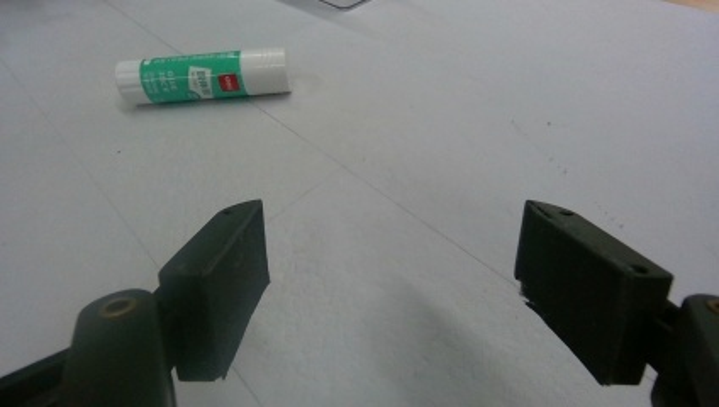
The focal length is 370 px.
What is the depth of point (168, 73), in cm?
20.4
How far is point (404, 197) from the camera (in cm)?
17.0
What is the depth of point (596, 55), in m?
0.24
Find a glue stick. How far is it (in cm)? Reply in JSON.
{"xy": [233, 73], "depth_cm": 20.5}
